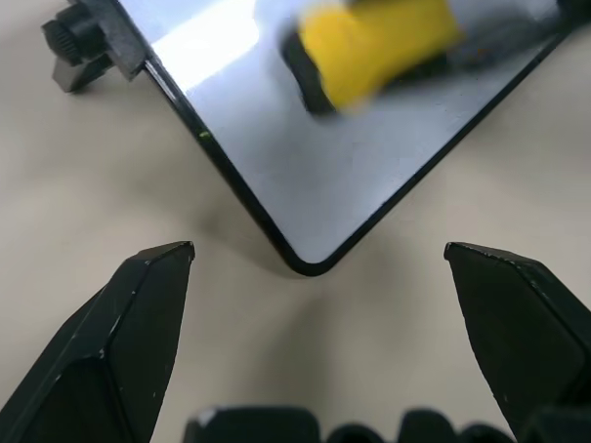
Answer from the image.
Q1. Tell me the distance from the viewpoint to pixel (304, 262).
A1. The scene depth at pixel (304, 262) is 13.3 cm.

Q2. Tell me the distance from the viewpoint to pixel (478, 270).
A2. The scene depth at pixel (478, 270) is 9.0 cm.

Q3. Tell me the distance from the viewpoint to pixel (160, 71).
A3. The scene depth at pixel (160, 71) is 11.8 cm.

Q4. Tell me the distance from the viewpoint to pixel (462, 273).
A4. The scene depth at pixel (462, 273) is 9.7 cm.

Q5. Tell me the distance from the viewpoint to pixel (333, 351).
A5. The scene depth at pixel (333, 351) is 13.1 cm.

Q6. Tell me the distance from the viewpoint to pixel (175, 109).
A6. The scene depth at pixel (175, 109) is 12.0 cm.

